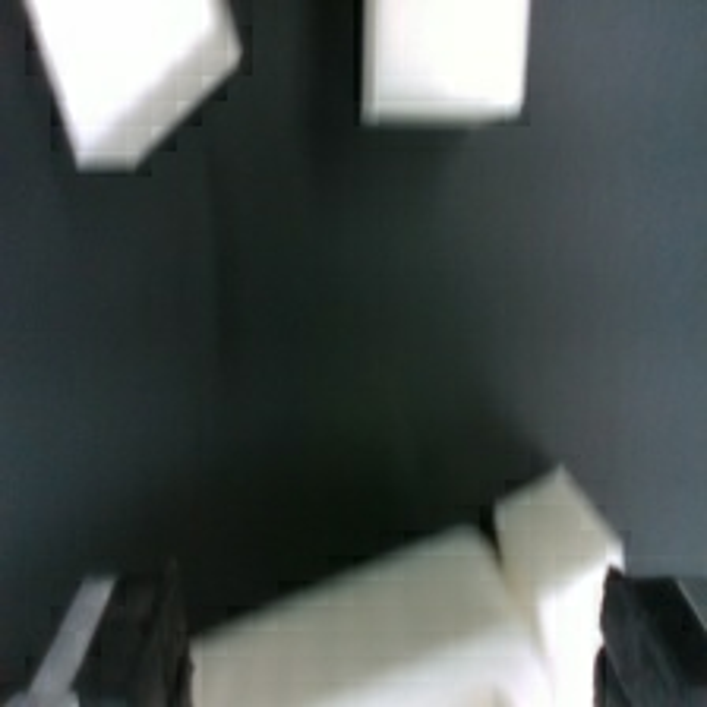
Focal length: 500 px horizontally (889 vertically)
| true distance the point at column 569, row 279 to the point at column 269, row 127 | 0.084 meters. |
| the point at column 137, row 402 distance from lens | 0.132 meters. |
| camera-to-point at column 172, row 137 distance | 0.125 meters. |
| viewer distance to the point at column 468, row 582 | 0.126 meters. |
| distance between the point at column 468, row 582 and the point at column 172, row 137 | 0.098 meters. |
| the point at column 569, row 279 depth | 0.138 meters. |
